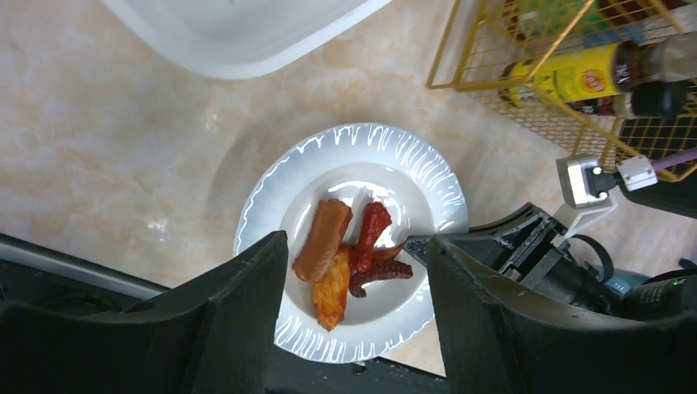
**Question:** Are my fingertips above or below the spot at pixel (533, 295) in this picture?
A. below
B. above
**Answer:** B. above

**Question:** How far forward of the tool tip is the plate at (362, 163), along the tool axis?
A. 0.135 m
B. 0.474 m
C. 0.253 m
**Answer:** A. 0.135 m

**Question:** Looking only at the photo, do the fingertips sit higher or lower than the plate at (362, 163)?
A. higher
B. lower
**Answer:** B. lower

